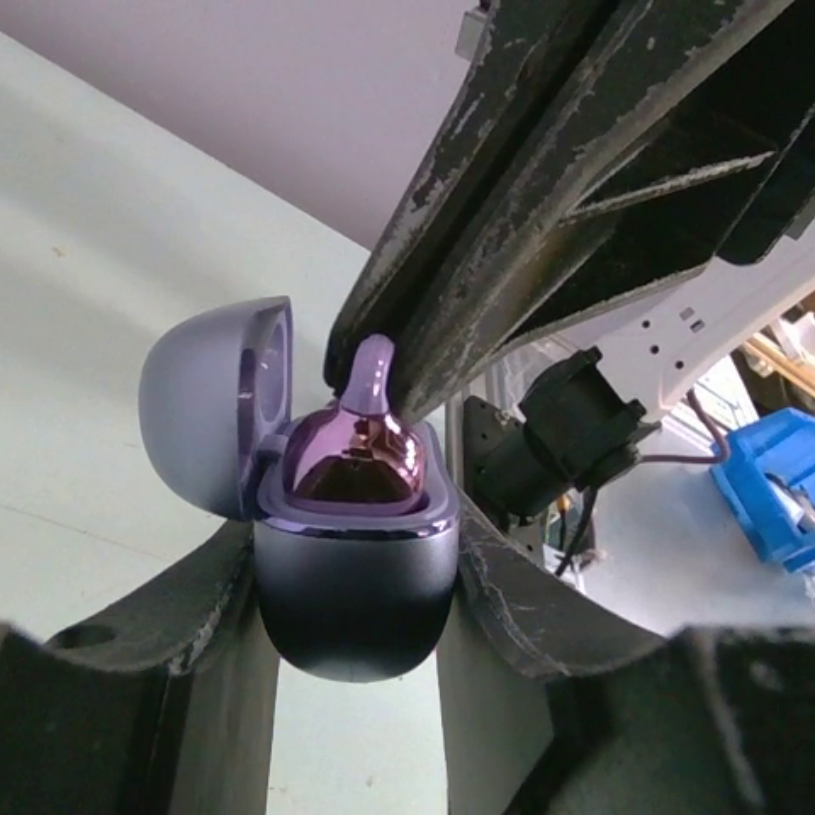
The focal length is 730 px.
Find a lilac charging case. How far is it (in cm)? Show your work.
Position in the image: (354, 561)
Edges: (202, 314), (430, 650)
Apparent size = sqrt((430 - 202)**2 + (650 - 314)**2) = 406 px
Physical size ~ 5.3 cm
Depth = focal length * physical size / apparent size = 730 * 5.3 / 406 = 9.5 cm
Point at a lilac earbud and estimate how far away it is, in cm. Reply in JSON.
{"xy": [354, 459], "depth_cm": 9.5}
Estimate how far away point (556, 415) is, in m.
0.515
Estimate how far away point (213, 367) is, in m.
0.091
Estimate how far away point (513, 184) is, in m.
0.092
